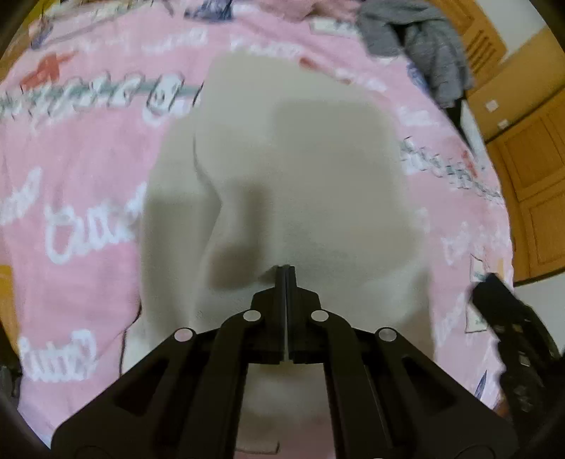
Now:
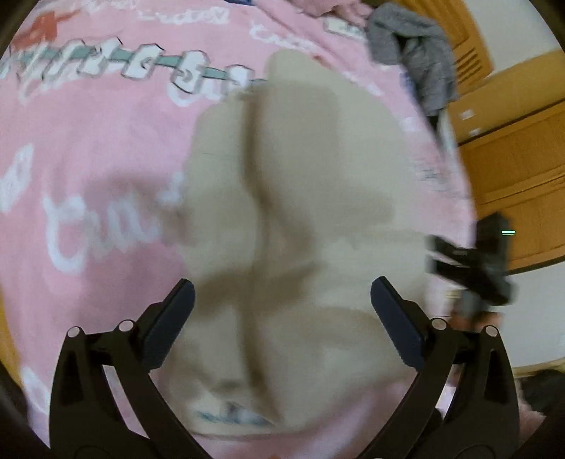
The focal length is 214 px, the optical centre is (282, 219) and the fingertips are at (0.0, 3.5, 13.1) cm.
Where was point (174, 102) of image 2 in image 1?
[148, 123]
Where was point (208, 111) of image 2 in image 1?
[175, 126]
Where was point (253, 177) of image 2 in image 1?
[202, 176]
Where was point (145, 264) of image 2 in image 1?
[111, 260]
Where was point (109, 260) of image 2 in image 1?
[87, 256]
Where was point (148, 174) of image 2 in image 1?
[121, 186]
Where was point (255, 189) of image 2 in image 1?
[207, 188]
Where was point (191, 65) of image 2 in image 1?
[167, 86]
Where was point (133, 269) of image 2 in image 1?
[103, 264]
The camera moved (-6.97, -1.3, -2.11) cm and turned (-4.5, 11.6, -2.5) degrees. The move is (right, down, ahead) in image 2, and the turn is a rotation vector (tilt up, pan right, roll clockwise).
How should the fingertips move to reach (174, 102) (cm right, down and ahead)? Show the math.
In image 1: (148, 123)
Lens distortion: too large to triangulate
Depth by eye ≈ 15.7 cm
Right of the camera ≈ -9.9 cm
Down from the camera ≈ -10.7 cm
Offset = (right, down, depth) − fingertips = (-9.9, -10.7, 15.7) − (0.0, 3.5, 13.1) = (-9.9, -14.2, 2.6) cm
Would the fingertips close on that exact spot? no
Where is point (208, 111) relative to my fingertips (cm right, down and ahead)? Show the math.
In image 1: (175, 126)
Lens distortion: too large to triangulate
Depth by eye ≈ 17.4 cm
Right of the camera ≈ -7.0 cm
Down from the camera ≈ -10.2 cm
Offset = (right, down, depth) − fingertips = (-7.0, -10.2, 17.4) − (0.0, 3.5, 13.1) = (-7.0, -13.7, 4.3) cm
Would the fingertips close on that exact spot? no
